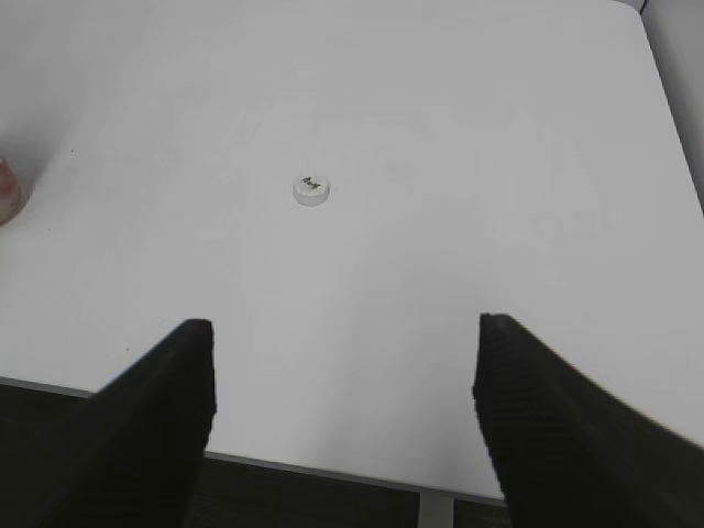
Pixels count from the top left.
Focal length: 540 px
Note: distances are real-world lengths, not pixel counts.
* **est. distance the spot at (429,278) to the spot at (116,316):** 22.9 cm
* **Distance (the spot at (64,493), the spot at (98,90)):** 53.2 cm
* **the spot at (204,298)/the spot at (472,141) closer to camera:** The spot at (204,298)
* **point-to-point distance the spot at (204,298)–the spot at (108,416):** 32.5 cm
* **camera depth of the spot at (98,90):** 51.8 cm
* **distance camera to the spot at (108,416):** 8.0 cm
* **camera range to the spot at (64,493):** 6.1 cm
* **estimated depth of the spot at (429,278):** 41.4 cm
